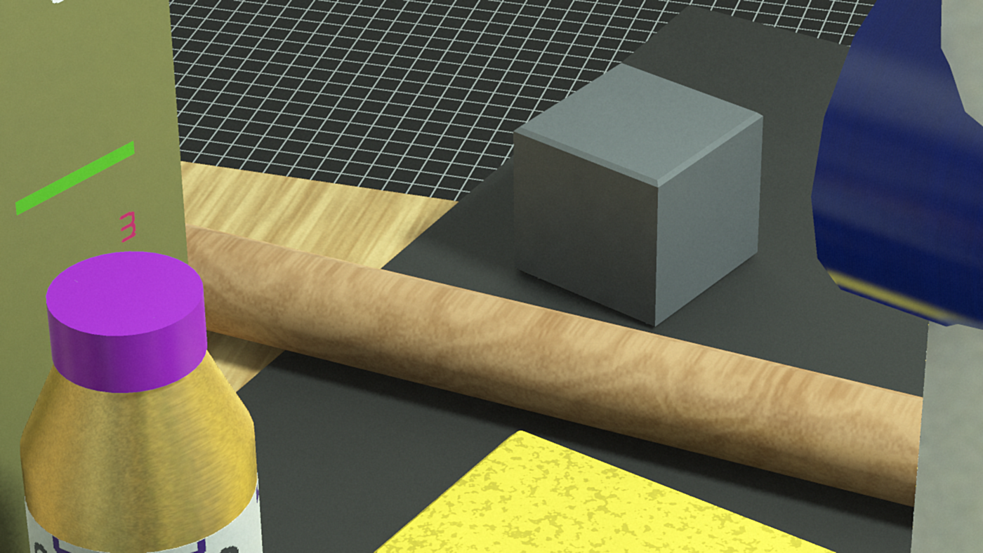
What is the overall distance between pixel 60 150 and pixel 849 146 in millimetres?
215

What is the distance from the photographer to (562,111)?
79.1 centimetres

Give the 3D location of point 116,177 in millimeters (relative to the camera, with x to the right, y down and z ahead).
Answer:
(-78, -21, 649)

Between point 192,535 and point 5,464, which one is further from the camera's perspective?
point 5,464

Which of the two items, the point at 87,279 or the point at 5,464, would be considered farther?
the point at 5,464

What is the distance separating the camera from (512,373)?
0.738 meters

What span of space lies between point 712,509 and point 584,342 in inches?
3.08

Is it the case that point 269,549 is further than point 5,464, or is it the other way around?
point 269,549

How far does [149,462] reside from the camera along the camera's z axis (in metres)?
0.592

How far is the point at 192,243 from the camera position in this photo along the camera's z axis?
30.41 inches

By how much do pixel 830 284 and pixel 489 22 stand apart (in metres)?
2.031

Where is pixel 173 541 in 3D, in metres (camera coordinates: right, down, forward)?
(-0.061, 0.051, 0.599)

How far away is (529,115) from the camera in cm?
266.9

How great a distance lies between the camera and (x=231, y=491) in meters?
0.603

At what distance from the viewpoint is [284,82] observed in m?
2.724

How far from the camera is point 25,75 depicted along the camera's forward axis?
2.026 feet

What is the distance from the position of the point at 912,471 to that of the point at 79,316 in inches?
8.34
